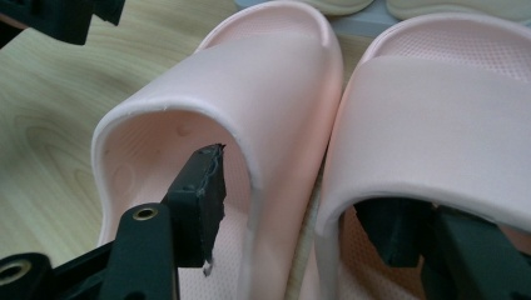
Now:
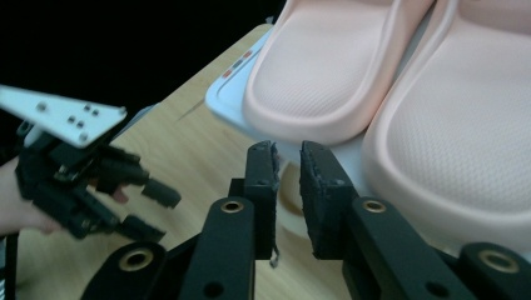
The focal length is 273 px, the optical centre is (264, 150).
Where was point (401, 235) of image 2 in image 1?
on the gripper
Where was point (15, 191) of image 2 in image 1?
out of view
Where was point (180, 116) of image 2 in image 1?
out of view
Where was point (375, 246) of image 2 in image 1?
on the gripper
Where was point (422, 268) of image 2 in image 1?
on the gripper
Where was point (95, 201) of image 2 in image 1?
out of view
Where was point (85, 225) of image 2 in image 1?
out of view
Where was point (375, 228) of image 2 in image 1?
on the gripper
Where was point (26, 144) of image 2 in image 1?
out of view
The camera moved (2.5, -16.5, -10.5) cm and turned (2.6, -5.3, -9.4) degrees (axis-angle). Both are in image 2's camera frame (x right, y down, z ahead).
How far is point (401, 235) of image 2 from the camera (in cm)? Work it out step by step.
Match in image 1: it moves with the camera, so can't triangulate
Depth ≈ 6.1 cm
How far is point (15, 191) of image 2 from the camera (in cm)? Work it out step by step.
Match in image 1: out of view, so can't triangulate
Depth ≈ 23.6 cm
